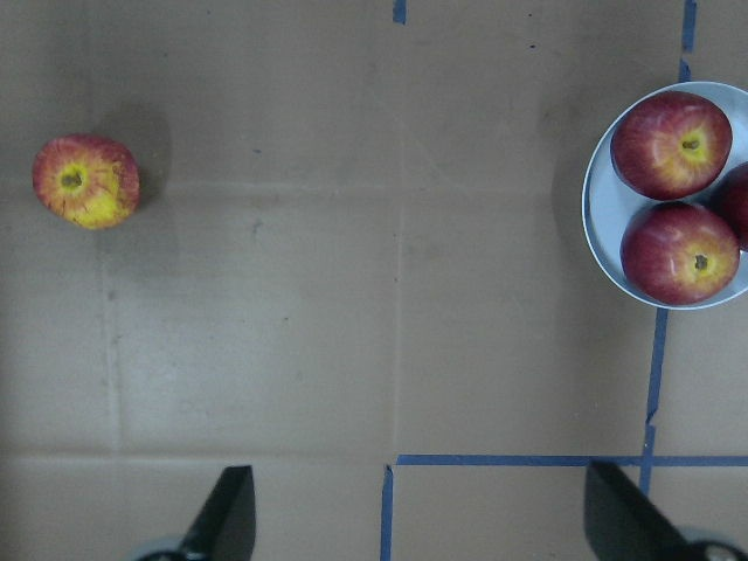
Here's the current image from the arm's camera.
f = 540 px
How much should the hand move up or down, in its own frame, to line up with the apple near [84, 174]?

11.3 cm up

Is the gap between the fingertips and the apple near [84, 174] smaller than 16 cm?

no

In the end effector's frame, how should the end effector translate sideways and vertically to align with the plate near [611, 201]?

18.3 cm right, 9.7 cm up

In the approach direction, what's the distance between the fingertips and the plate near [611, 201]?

around 29.9 cm

